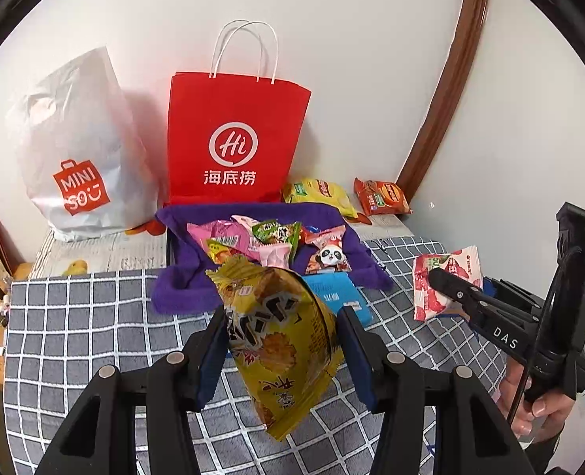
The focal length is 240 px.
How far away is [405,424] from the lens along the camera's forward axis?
44 millimetres

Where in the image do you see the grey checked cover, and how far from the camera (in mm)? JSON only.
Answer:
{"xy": [91, 330], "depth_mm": 217}

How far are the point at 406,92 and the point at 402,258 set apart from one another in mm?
456

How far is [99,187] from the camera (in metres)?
0.291

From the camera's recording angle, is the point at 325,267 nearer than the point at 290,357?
No

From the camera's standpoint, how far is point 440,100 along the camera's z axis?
53.9cm

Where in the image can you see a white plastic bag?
(75, 152)

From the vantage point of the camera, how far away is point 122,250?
339 mm

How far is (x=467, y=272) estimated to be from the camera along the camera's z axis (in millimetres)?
183

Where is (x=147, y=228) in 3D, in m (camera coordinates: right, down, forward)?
(-0.271, -0.020, 0.397)

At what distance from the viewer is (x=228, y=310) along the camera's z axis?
0.099 metres

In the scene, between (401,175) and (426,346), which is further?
(401,175)

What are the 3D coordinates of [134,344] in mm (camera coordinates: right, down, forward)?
(-192, 129, 229)

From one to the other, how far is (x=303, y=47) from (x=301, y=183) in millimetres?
318

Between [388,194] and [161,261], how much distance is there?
0.620 meters

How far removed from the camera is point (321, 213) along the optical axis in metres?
0.518

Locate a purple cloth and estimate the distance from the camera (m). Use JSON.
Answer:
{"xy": [178, 290], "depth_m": 0.273}

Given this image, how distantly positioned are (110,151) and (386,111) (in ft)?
2.079

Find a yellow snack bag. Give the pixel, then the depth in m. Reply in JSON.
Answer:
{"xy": [280, 341], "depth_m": 0.093}

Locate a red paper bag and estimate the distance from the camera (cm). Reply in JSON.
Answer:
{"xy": [233, 140], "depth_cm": 38.4}

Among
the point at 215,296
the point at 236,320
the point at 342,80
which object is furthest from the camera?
the point at 342,80

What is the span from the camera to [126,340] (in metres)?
0.228
